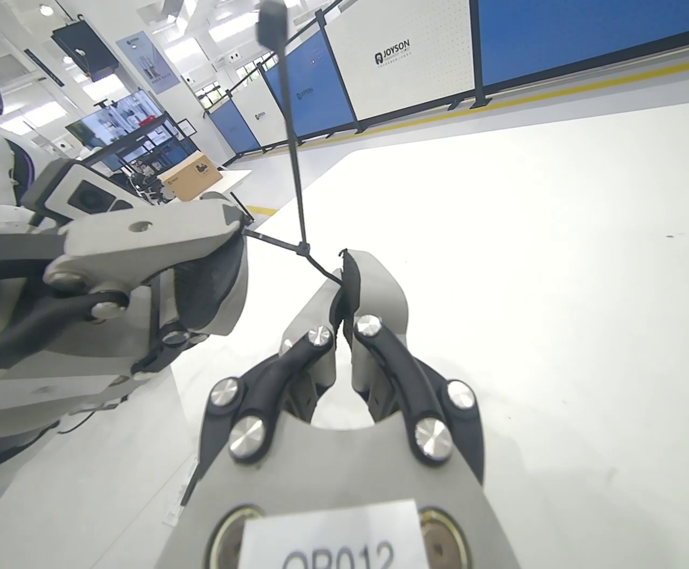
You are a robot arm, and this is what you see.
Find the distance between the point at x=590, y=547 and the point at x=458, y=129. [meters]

2.25 m

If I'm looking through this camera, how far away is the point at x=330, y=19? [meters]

2.34 m

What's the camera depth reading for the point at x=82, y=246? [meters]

0.07 m

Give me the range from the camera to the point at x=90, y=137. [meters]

3.38 m

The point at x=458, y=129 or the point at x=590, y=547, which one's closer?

the point at x=590, y=547

